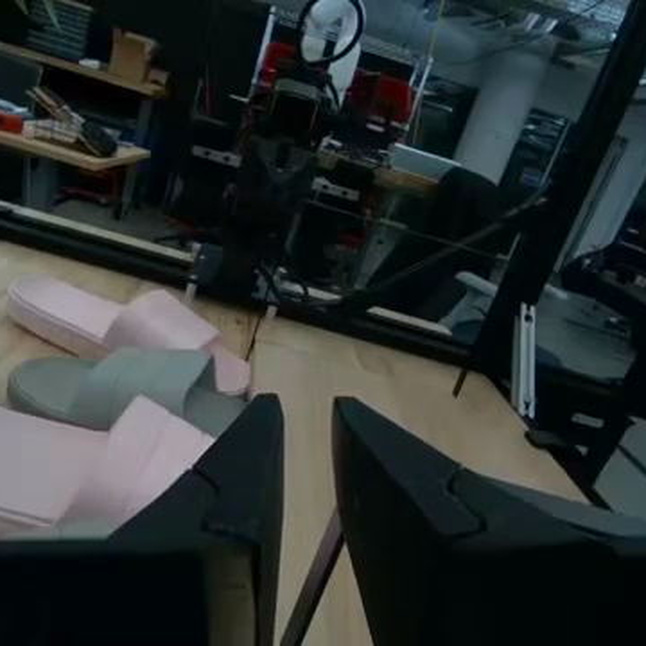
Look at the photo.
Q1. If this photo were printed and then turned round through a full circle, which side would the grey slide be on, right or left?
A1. left

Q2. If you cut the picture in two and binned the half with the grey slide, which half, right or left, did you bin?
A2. left

